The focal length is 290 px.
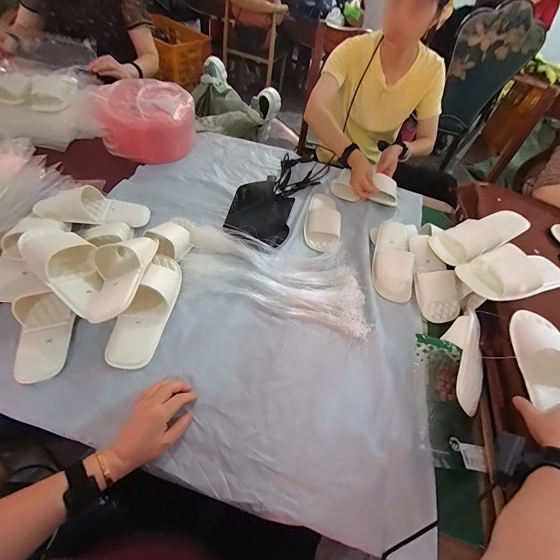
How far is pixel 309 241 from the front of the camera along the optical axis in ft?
2.59

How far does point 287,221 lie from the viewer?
0.82 metres

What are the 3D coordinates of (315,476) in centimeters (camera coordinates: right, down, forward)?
(5.7, 31.8, 47.4)

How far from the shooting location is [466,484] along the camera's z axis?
1.602ft

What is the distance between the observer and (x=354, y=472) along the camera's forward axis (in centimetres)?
48.2

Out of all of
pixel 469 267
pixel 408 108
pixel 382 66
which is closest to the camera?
pixel 469 267

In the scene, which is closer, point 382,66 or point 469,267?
point 469,267

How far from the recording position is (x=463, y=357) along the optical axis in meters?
0.56

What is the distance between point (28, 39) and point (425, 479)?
180.2 cm

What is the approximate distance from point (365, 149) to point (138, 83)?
820mm

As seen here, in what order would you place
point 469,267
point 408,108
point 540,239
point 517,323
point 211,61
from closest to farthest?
point 517,323, point 469,267, point 540,239, point 408,108, point 211,61

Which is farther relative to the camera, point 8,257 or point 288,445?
point 8,257

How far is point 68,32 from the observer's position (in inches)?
44.36

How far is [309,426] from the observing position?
51.9 centimetres

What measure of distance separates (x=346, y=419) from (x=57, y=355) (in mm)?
532

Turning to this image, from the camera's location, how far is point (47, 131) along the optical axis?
901 mm

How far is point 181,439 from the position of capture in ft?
1.60

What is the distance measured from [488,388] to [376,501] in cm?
29.6

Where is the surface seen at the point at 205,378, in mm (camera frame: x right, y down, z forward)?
(-138, 182, 545)

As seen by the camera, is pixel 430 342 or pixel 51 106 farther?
pixel 51 106

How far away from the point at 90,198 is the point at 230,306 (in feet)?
1.49

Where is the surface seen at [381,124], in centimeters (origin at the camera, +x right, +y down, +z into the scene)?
(37.6, -57.4, 108.4)

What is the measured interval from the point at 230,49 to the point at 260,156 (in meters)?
1.96
